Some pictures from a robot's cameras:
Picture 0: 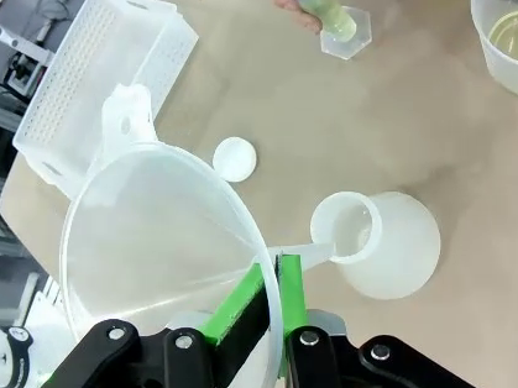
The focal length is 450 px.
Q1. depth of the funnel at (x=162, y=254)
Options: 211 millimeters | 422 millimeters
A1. 211 millimeters

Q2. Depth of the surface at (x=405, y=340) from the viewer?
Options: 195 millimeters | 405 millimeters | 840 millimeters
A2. 405 millimeters

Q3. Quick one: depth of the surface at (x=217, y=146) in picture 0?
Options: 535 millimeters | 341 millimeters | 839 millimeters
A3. 535 millimeters

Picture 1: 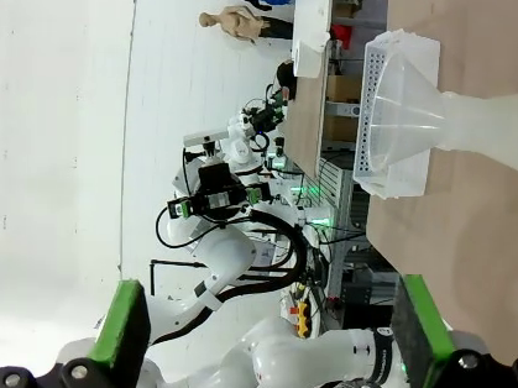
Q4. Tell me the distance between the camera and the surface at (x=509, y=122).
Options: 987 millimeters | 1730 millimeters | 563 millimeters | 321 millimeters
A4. 321 millimeters

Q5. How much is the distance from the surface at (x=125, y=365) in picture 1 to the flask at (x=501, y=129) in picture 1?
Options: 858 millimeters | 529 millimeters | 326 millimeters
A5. 326 millimeters

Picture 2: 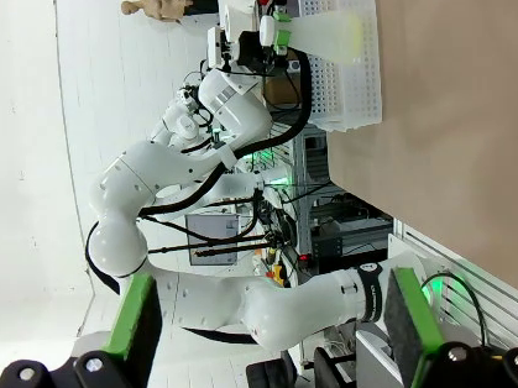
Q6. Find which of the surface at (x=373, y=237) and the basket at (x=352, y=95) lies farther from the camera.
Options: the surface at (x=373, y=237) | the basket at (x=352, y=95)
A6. the surface at (x=373, y=237)

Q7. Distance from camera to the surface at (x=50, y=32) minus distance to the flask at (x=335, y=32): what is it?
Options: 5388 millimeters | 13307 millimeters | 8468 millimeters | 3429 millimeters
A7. 3429 millimeters

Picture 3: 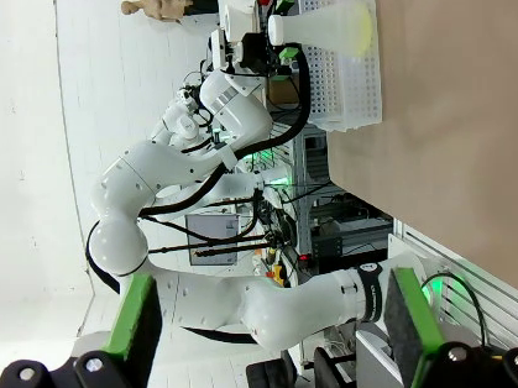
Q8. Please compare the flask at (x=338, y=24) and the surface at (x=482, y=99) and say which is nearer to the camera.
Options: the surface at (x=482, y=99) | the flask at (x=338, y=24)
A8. the surface at (x=482, y=99)

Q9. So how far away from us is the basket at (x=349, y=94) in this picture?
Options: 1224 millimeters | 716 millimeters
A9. 716 millimeters

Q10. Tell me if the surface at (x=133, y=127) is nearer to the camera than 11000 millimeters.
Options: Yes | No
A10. Yes

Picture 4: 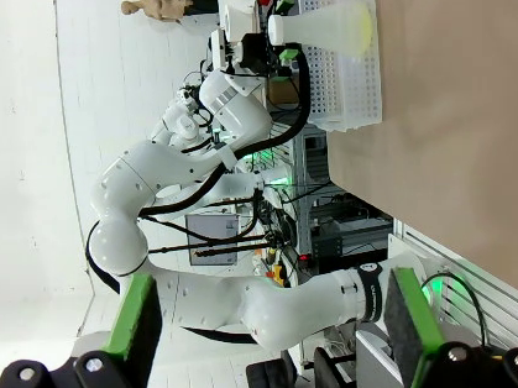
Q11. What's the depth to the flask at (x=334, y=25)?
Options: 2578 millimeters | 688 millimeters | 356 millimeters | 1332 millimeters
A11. 688 millimeters

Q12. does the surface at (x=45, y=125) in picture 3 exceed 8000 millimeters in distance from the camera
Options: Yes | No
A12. No

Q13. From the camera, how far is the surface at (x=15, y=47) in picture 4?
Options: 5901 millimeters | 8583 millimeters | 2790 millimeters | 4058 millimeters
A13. 4058 millimeters

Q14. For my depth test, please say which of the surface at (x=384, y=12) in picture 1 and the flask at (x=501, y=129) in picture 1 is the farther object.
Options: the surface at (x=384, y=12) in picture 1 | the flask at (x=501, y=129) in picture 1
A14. the surface at (x=384, y=12) in picture 1

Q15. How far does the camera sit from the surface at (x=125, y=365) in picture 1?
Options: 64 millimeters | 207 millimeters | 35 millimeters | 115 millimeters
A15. 115 millimeters

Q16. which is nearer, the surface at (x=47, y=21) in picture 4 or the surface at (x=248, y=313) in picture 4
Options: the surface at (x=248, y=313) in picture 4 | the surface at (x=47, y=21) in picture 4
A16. the surface at (x=248, y=313) in picture 4

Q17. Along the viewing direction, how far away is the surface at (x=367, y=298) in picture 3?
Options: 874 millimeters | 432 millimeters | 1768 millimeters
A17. 874 millimeters

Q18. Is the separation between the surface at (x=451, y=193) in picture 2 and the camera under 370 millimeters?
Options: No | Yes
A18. No

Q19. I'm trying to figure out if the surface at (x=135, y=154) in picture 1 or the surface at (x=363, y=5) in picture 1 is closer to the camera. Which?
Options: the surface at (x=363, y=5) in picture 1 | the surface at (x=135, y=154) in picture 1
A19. the surface at (x=363, y=5) in picture 1

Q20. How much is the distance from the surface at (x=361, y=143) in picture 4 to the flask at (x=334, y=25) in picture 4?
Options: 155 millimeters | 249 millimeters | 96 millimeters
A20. 249 millimeters

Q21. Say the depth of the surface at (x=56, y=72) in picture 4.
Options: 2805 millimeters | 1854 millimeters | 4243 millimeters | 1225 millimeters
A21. 4243 millimeters

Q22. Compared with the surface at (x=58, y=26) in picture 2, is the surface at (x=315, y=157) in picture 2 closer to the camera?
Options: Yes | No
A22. Yes

